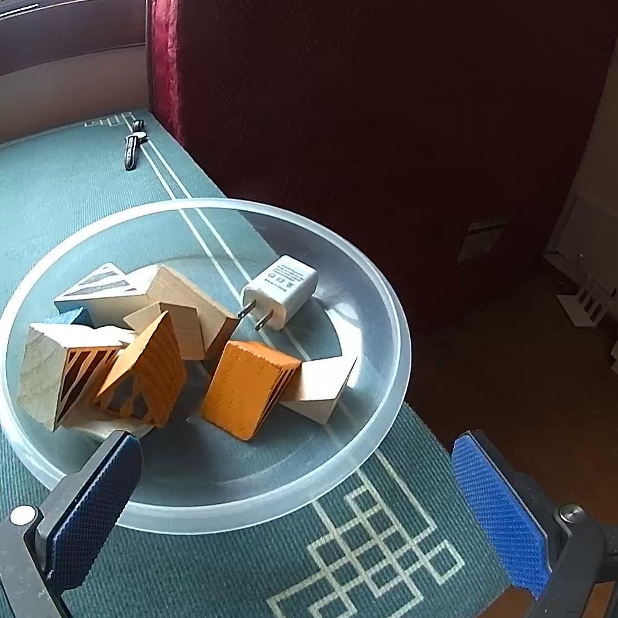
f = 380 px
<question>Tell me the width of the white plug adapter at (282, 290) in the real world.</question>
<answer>It measures about 32 mm.</answer>
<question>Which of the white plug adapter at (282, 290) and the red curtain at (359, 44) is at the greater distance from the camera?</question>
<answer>I'd go with the red curtain.</answer>
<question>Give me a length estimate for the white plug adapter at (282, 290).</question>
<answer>Probably 48 mm.</answer>
